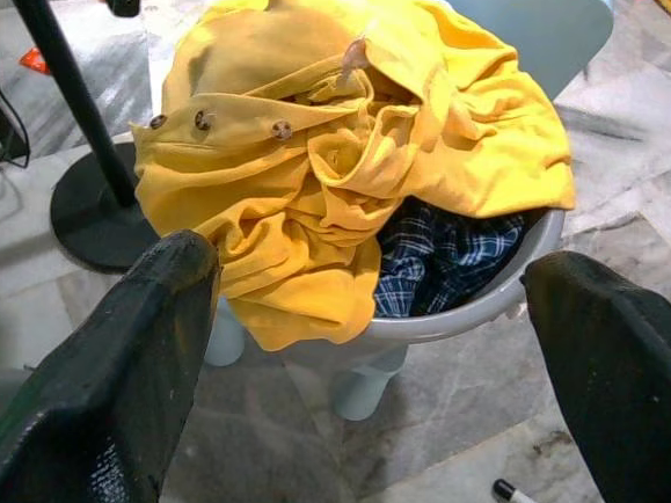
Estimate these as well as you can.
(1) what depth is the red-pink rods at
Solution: red-pink rods not found
